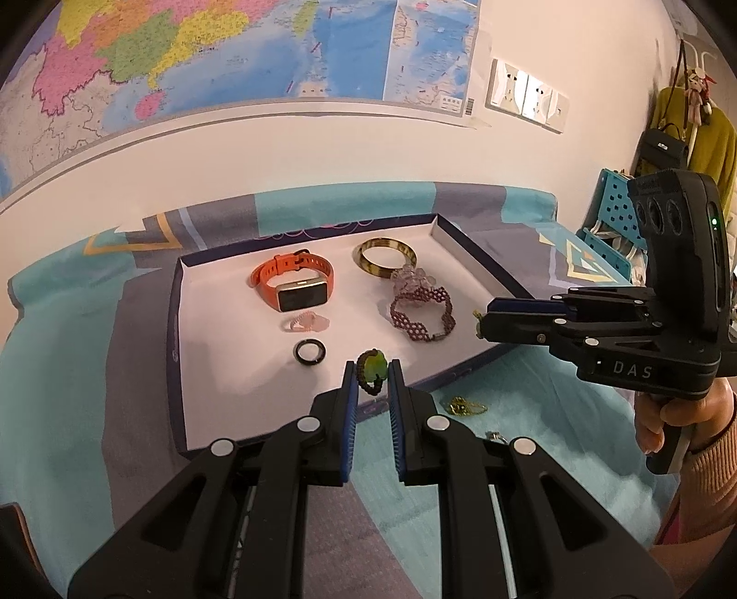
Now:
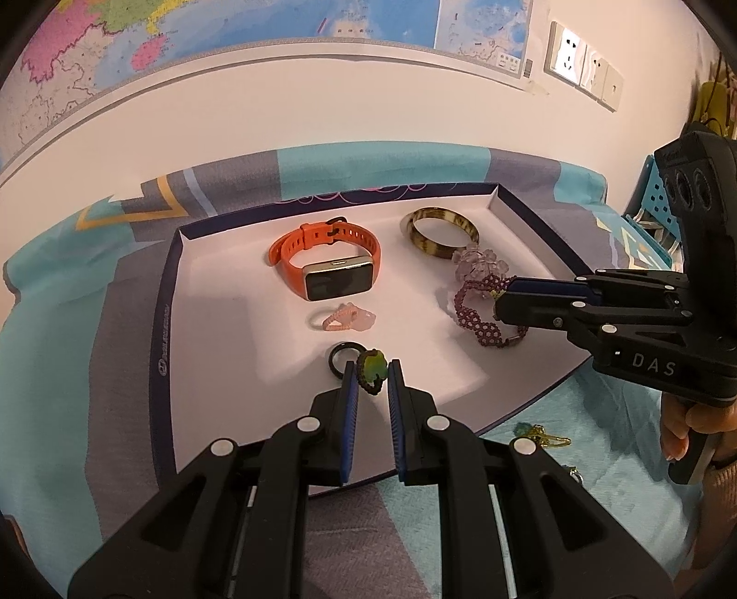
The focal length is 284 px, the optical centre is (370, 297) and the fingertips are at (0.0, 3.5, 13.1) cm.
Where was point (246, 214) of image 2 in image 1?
[231, 247]
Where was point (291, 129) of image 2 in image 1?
[265, 174]
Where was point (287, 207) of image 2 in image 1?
[264, 242]
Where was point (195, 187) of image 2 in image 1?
[189, 224]
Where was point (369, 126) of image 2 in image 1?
[329, 172]
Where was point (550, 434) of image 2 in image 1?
[470, 403]
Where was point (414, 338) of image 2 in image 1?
[358, 336]
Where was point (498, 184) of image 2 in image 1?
[437, 214]
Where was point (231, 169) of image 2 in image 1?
[218, 209]
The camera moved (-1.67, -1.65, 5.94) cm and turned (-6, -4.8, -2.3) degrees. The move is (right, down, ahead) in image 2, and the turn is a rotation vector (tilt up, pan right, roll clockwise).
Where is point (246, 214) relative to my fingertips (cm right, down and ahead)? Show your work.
Match in image 1: (231, 247)
Lens distortion: too large to triangulate
Depth by eye: about 18.8 cm
Right of the camera: about -9.1 cm
Down from the camera: about -6.1 cm
Offset = (right, down, depth) - fingertips = (-9.1, -6.1, 18.8) - (0.0, 3.5, 13.1) = (-9.1, -9.6, 5.7) cm
Between the fingers? no
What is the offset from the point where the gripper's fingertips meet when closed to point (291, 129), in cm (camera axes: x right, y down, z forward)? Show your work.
Match in image 1: (265, 174)
Lens distortion: too large to triangulate
Depth by eye: about 23.1 cm
Right of the camera: about -7.6 cm
Down from the camera: about -16.2 cm
Offset = (right, down, depth) - fingertips = (-7.6, -16.2, 23.1) - (0.0, 3.5, 13.1) = (-7.6, -19.7, 10.0) cm
Between the fingers? no
